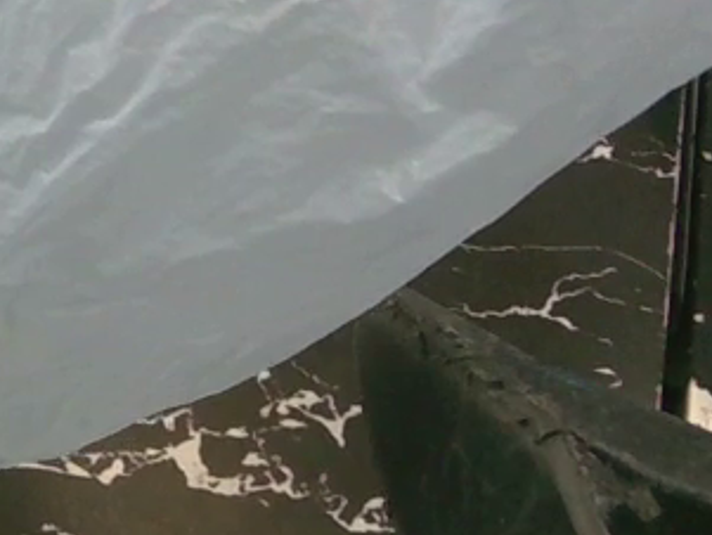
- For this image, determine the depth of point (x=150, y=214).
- 0.12 m.
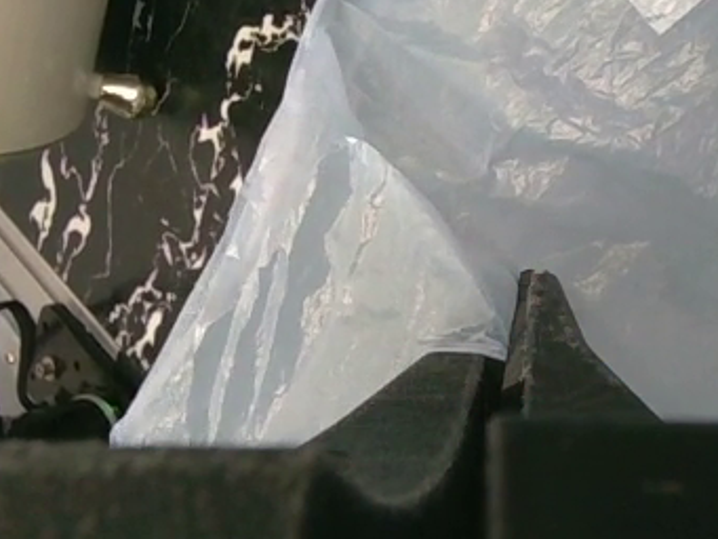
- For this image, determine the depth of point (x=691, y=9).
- 0.24 m.
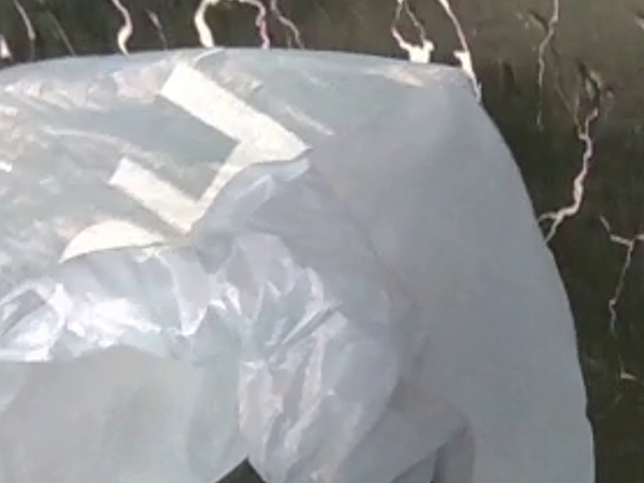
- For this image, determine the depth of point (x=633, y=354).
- 0.28 m.
